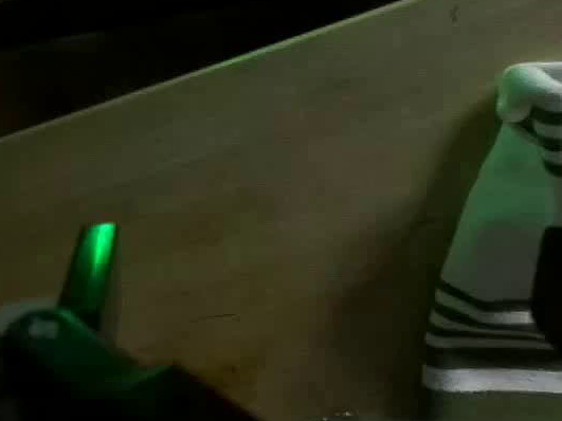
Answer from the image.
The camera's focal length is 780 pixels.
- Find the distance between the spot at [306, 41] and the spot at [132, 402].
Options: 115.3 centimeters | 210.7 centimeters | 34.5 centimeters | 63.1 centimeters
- 34.5 centimeters
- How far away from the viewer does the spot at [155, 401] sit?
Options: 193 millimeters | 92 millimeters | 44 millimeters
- 92 millimeters
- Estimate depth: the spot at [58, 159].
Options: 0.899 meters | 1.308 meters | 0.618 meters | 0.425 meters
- 0.425 meters
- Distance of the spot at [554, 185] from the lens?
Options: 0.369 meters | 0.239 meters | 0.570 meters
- 0.369 meters
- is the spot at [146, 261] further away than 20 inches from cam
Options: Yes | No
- No
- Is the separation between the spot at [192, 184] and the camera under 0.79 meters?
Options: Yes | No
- Yes
